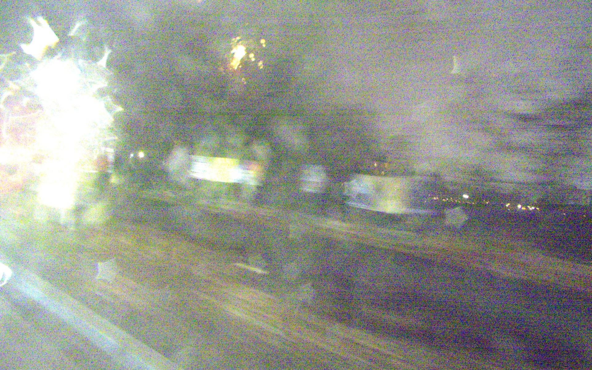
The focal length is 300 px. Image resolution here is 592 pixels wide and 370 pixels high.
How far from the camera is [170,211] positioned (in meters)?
9.66

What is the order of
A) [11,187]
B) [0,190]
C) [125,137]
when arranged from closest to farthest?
[0,190], [11,187], [125,137]

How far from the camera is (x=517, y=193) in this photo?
263 inches

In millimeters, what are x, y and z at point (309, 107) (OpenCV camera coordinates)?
(129, -860, 3164)

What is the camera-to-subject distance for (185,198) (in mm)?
11821

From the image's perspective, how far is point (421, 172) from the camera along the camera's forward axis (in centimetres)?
745

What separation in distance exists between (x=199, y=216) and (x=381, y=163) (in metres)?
5.85

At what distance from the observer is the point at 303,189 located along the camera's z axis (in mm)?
3205

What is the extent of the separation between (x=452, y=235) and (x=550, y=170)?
2.41m

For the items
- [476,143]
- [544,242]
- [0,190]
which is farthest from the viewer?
[0,190]

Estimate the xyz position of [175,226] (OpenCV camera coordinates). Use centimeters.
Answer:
(-297, 77, 741)

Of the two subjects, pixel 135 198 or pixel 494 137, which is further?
pixel 135 198

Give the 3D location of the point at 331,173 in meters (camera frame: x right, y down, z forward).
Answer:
(0.97, -0.54, 8.70)

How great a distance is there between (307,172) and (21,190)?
500 inches

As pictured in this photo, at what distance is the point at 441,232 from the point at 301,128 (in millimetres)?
5961

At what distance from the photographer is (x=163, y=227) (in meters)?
7.23

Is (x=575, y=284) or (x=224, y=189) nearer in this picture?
(x=575, y=284)

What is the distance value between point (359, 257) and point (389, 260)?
5.26 ft

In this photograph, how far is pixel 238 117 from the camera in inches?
438

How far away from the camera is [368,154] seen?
976 centimetres

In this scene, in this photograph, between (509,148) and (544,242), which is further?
(509,148)

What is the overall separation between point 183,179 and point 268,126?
4.83m

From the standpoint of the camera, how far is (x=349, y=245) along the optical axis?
24.8 ft
